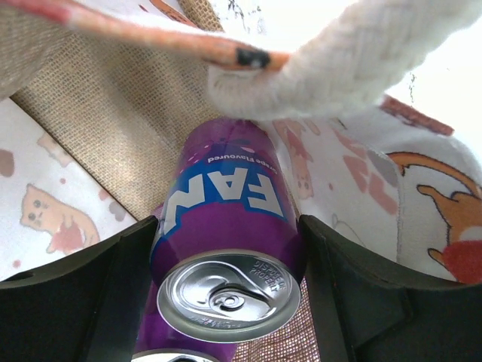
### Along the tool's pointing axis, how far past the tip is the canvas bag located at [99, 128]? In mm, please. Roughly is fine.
roughly 68 mm

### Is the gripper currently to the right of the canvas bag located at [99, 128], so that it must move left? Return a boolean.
true

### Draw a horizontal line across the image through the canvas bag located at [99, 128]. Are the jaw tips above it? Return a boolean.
false

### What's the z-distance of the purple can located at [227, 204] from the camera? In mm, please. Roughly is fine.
roughly 113 mm

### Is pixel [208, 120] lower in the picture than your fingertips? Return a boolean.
false

